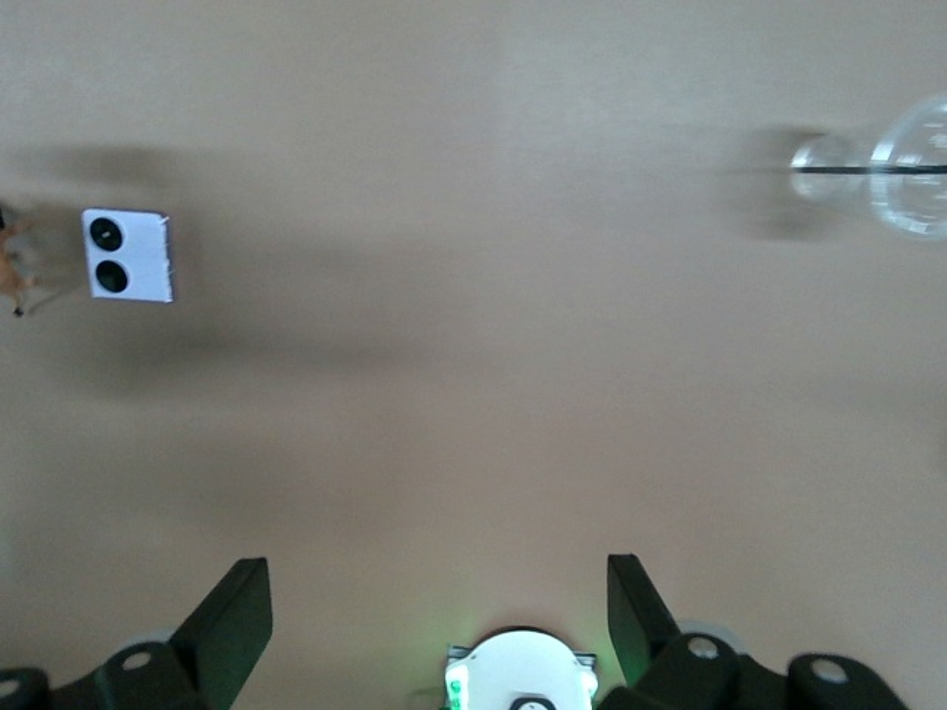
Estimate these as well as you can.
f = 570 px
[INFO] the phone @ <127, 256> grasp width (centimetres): 7.8
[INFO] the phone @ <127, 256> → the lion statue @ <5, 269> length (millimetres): 125
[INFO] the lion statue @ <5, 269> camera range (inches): 21.5
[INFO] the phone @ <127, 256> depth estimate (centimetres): 53.7
